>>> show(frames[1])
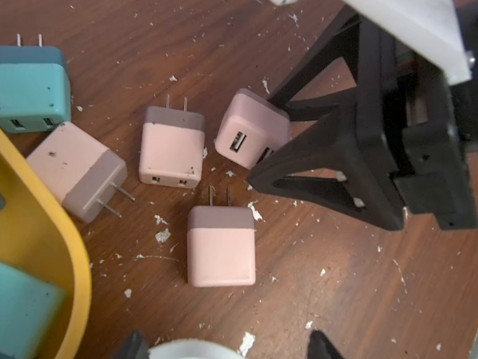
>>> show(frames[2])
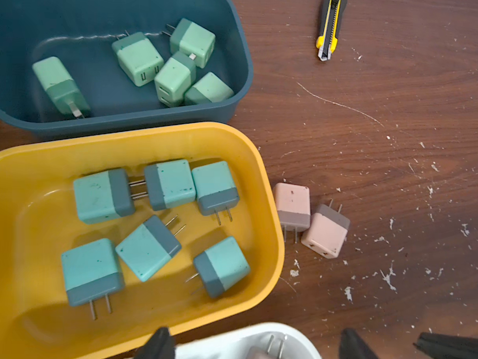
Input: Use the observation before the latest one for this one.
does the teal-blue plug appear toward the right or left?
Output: left
